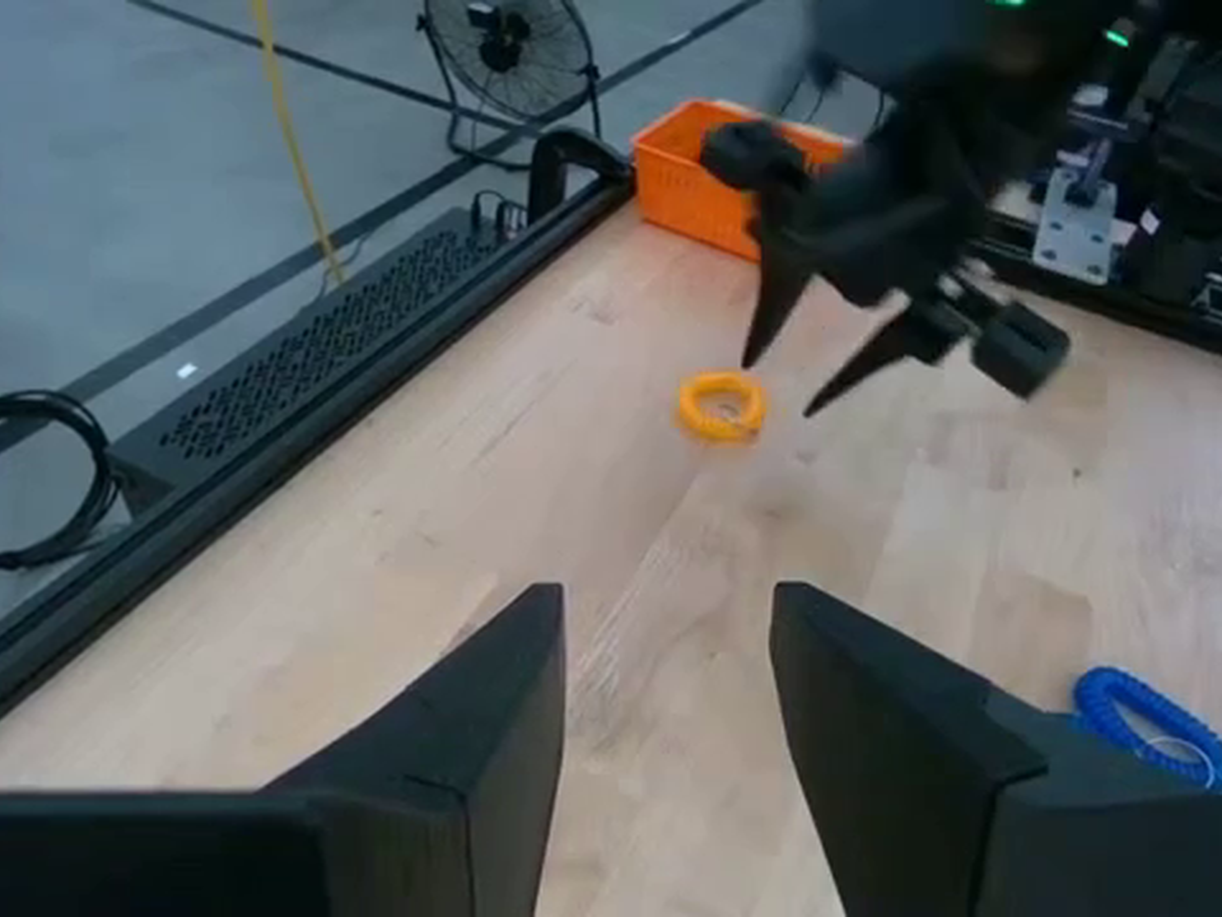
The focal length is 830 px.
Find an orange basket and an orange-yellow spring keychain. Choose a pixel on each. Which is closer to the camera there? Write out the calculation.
Orange basket: at (688, 202), depth ≈ 56.1 cm
Orange-yellow spring keychain: at (716, 429), depth ≈ 43.1 cm
Compare the depths: 43.1 < 56.1
Closer to the camera: orange-yellow spring keychain
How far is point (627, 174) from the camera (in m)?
0.591
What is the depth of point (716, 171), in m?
0.371
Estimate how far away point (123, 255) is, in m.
1.969
